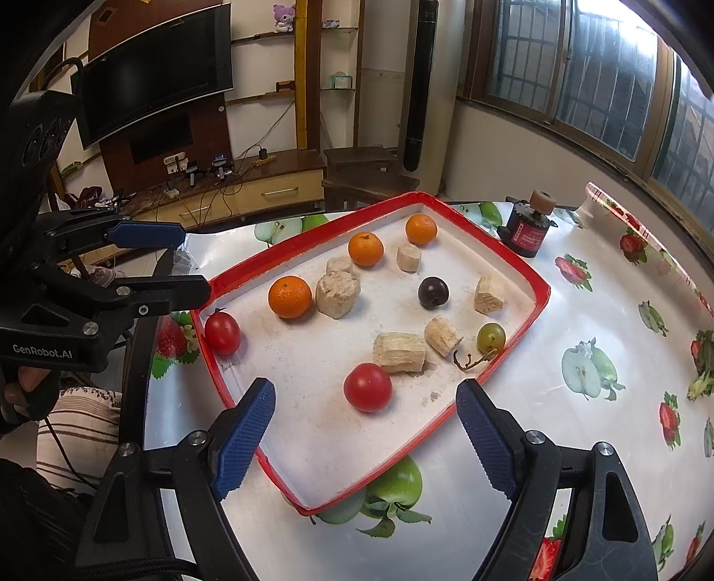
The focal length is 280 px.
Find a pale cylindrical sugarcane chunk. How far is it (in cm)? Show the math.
Position in the image: (395, 351)
Edge pixels: (399, 332), (399, 371)
Size in the image = 371 - 332 = 39 px
Real size ≈ 2.8 cm
Depth = focal length · real size / size in the image = 280 · 2.8 / 39 = 20.1 cm
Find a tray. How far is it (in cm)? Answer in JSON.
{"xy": [321, 450], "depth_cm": 16.4}
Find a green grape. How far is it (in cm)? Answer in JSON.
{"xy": [491, 335], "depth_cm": 20.6}
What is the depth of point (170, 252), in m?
0.296
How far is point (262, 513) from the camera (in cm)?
13.2
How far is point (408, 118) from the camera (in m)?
1.504
